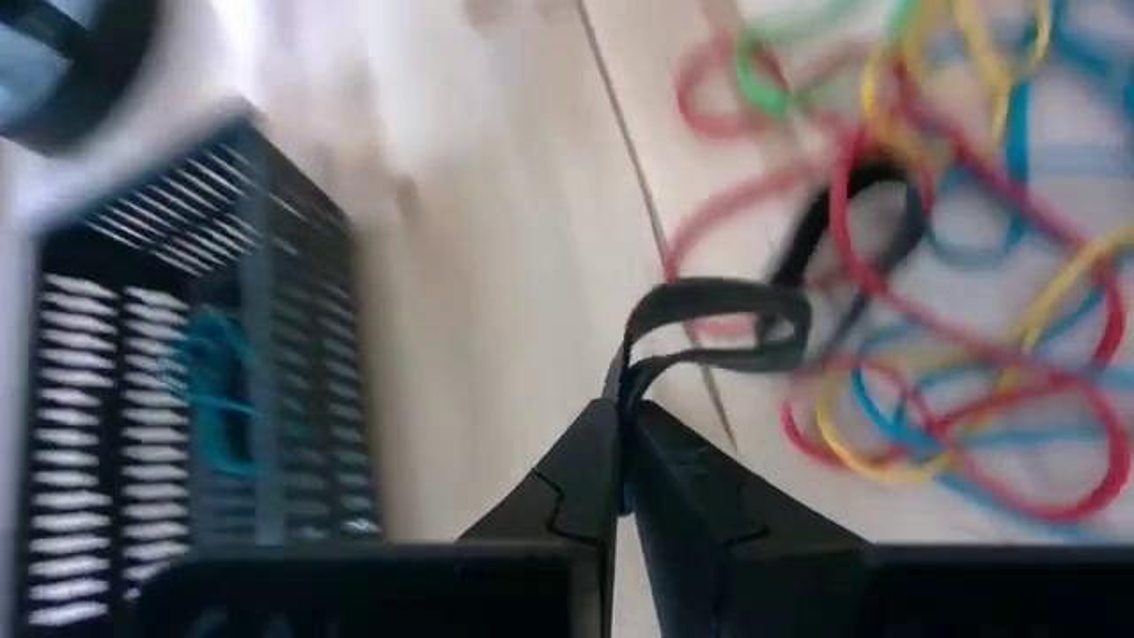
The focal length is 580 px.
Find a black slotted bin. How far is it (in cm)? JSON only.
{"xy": [222, 236], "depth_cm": 21.3}
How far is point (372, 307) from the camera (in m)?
0.20
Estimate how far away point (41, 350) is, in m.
0.19
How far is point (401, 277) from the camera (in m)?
0.20
